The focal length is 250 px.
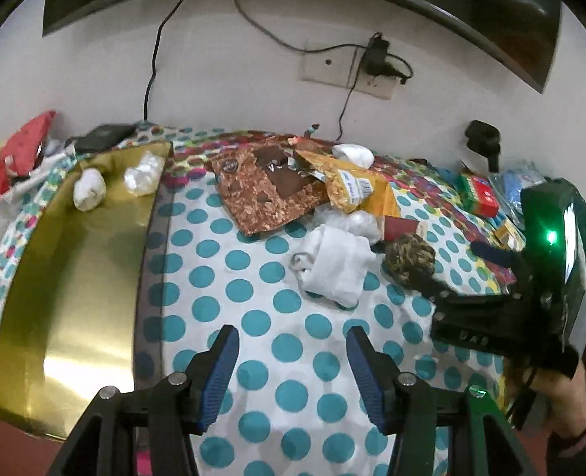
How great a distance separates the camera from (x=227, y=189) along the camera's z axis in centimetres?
28.2

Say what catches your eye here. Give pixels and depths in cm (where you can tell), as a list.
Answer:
- brown packet (263, 190): 26.7 cm
- gold tray (73, 288)
- camouflage-patterned ball (410, 259): 21.9 cm
- folded white cloth (337, 263): 20.1 cm

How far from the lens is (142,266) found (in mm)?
154

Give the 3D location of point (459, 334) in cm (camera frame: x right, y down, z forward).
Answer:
(11.3, 6.2, 13.1)

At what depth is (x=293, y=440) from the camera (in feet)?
0.438

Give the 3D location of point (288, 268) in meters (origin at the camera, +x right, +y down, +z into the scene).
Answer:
(-0.005, 0.029, 0.242)

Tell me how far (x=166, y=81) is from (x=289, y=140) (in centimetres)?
28.5

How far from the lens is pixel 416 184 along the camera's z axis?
1.363 feet

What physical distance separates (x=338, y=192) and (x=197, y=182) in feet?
0.631

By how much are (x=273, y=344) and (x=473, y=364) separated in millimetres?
213

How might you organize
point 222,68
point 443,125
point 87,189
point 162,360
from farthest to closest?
point 443,125, point 222,68, point 87,189, point 162,360

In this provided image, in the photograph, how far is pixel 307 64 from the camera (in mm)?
365

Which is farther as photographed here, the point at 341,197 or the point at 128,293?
the point at 341,197

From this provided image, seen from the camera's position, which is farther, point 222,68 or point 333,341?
point 222,68

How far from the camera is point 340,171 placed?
0.269m

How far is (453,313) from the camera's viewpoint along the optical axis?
0.467ft

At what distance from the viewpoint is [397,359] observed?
188mm

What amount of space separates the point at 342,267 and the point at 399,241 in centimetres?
7.7
